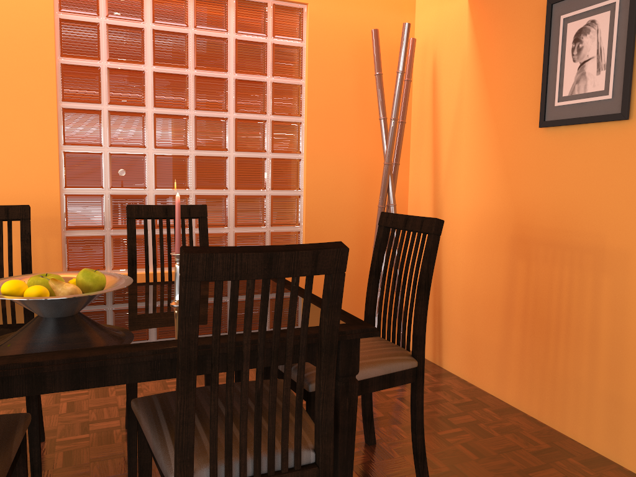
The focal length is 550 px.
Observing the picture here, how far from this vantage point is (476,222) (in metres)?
2.42

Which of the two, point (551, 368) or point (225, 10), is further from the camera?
point (225, 10)

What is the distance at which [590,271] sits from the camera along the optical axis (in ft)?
6.14

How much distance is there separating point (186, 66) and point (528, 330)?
1804mm

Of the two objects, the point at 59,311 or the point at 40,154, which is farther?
the point at 40,154

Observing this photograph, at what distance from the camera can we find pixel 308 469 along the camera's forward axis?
3.34 feet

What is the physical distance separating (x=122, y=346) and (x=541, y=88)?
1.71 metres

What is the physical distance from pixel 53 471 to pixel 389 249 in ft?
4.06

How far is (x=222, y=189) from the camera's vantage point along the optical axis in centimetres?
253

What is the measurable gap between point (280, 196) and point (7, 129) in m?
1.17

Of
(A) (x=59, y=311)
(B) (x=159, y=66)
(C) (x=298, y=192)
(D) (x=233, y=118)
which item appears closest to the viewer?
(A) (x=59, y=311)

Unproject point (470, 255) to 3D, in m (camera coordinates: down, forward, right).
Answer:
(0.08, 2.46, 0.68)

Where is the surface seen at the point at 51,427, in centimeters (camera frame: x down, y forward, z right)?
(68, 197, -95)

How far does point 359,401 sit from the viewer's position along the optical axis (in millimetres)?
2251

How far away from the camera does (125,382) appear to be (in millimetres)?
1083

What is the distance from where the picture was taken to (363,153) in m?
2.78

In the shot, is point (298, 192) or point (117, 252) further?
point (298, 192)

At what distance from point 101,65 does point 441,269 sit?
5.80 ft

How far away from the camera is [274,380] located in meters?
0.97

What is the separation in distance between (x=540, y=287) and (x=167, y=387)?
1.58 m

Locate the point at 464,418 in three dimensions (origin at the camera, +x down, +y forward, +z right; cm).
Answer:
(69, 211, 56)

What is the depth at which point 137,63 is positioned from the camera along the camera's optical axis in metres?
2.33

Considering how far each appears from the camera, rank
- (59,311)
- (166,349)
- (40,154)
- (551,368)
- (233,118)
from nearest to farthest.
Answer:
(166,349), (59,311), (551,368), (40,154), (233,118)
